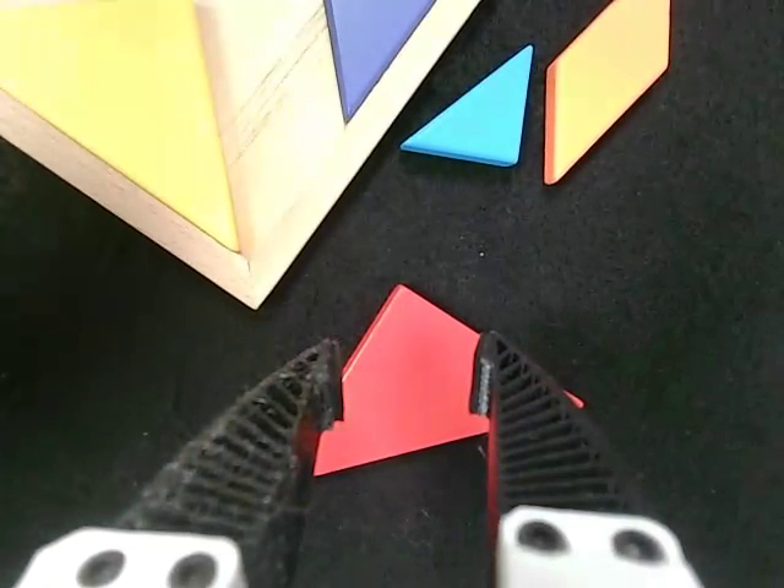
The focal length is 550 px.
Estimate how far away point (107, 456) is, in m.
0.163
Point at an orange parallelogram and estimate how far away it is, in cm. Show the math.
Position in the image: (610, 81)
Endpoints: (565, 50), (626, 110)
Size in the image = √((626 - 565)² + (110 - 50)²) = 86 px
True size ≈ 2.5 cm
Depth = focal length × true size / size in the image = 550 × 2.5 / 86 = 16.0 cm
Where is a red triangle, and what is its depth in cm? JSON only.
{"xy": [409, 391], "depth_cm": 16.5}
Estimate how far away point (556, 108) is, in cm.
16.3
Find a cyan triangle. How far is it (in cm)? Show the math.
Position in the image: (484, 116)
Endpoints: (464, 95), (517, 162)
Size in the image = √((517 - 464)² + (162 - 95)²) = 85 px
True size ≈ 2.5 cm
Depth = focal length × true size / size in the image = 550 × 2.5 / 85 = 16.2 cm
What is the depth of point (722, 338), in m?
0.183
